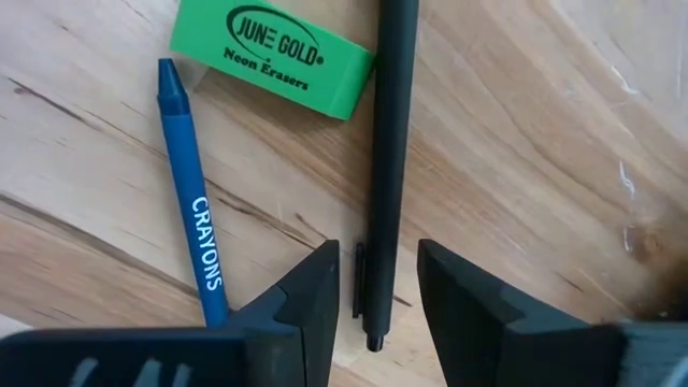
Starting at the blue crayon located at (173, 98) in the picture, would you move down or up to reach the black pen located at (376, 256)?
down
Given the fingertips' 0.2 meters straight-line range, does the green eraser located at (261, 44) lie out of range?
No.
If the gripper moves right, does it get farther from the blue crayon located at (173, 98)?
Yes.
